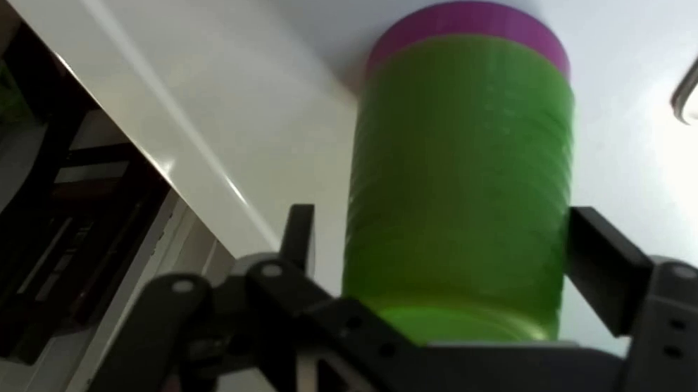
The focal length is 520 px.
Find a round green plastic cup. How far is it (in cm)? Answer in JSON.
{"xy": [457, 222], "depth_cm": 12.8}
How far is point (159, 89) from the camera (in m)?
0.23
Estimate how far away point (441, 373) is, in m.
0.08
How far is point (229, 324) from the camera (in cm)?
11.2
